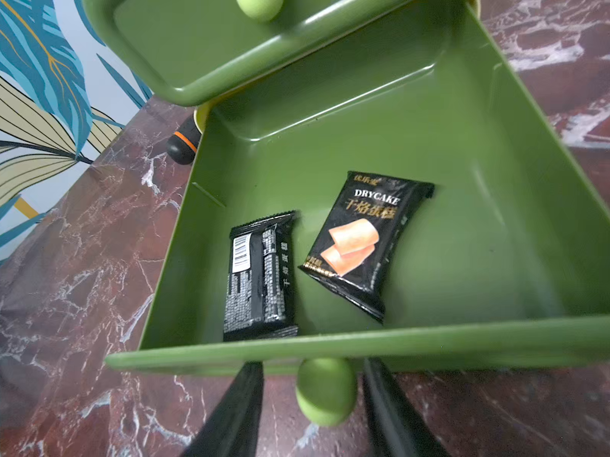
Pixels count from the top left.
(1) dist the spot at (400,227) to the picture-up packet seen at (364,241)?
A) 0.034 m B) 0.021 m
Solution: B
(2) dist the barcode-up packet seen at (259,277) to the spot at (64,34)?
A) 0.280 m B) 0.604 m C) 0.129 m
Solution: B
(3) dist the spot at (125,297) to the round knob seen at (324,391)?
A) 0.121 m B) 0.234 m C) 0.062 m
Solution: B
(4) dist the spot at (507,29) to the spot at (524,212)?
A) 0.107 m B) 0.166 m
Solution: B
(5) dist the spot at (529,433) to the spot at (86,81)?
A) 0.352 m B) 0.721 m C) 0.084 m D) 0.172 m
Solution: B
